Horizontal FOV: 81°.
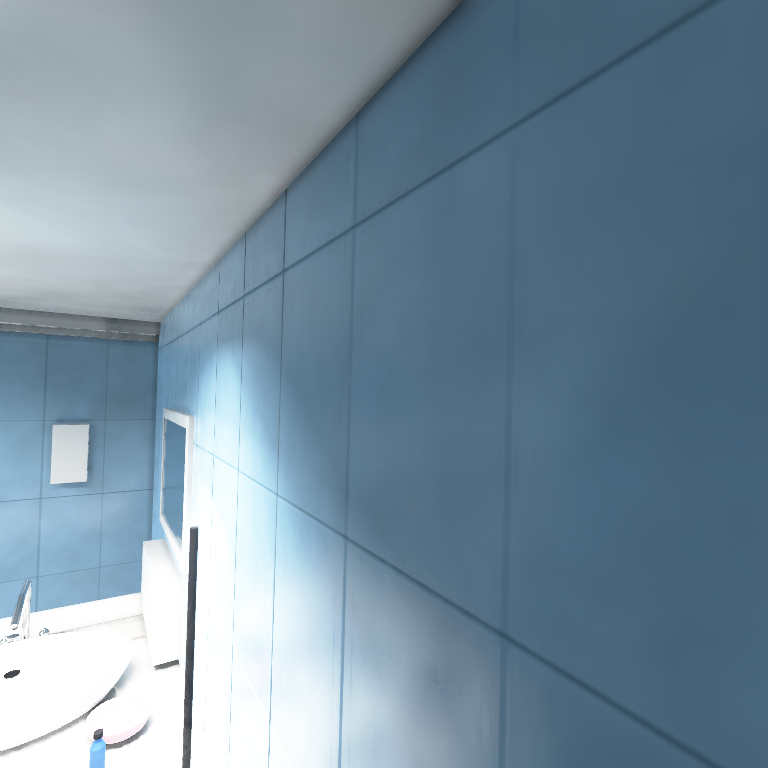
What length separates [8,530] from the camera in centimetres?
251.0

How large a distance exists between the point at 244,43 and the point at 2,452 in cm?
288.3

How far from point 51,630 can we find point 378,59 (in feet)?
8.413

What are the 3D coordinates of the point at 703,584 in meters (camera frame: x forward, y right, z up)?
(0.265, 0.189, -0.118)

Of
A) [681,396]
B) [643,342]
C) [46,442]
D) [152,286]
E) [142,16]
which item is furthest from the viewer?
[46,442]

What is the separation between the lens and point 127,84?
24.01 inches

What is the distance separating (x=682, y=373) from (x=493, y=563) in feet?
0.747

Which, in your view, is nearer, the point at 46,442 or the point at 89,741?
the point at 89,741

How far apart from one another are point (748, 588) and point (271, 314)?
88.4 cm

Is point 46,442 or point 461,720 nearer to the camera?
point 461,720

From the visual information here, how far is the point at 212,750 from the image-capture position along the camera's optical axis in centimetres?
129.3

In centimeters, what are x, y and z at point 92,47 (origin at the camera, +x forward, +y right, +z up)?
(54.5, -35.4, 40.9)

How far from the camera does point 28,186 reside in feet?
3.063

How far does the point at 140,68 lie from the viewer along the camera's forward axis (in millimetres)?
579

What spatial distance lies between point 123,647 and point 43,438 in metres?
1.456

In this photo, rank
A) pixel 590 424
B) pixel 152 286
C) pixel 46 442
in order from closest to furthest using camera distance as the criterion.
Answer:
pixel 590 424, pixel 152 286, pixel 46 442

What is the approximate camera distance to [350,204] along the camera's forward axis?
2.189 ft

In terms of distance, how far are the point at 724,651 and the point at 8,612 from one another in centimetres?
340.7

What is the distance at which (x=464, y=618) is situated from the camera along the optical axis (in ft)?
1.424

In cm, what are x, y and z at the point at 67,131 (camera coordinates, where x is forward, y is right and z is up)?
(72.7, -51.3, 40.9)

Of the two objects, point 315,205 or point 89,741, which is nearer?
point 315,205

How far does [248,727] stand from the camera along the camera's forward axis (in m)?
1.009

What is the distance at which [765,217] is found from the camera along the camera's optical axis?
9.67 inches
